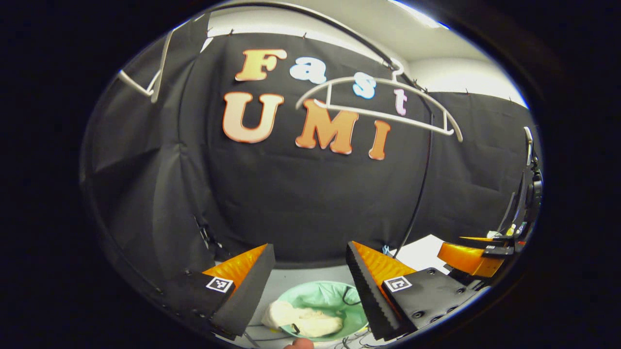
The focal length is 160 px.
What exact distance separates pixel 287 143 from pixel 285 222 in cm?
53.5

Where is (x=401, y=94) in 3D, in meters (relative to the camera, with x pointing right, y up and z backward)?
(0.675, 0.689, -0.848)

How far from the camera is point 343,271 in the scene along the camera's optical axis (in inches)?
42.19

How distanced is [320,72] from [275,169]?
0.715 meters

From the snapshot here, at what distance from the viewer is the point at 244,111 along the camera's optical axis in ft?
2.269

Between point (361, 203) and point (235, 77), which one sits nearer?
point (235, 77)

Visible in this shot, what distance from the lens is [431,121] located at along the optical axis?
0.477 metres

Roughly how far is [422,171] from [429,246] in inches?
25.28

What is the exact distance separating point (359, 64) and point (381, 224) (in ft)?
4.320

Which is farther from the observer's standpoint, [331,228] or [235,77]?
[331,228]

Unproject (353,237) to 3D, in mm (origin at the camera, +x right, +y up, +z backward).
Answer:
(316, -506, -1034)

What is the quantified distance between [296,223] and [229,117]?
80.9cm

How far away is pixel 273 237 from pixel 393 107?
4.232 ft

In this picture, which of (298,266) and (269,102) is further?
(298,266)

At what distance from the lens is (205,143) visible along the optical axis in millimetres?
703

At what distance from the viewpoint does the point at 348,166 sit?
894mm

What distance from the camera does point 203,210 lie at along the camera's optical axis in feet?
2.494

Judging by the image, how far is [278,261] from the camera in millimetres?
1005

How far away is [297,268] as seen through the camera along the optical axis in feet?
3.432

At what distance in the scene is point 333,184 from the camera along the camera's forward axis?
90.6 centimetres

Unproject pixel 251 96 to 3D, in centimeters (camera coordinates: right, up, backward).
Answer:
(-30.8, 47.6, -67.0)
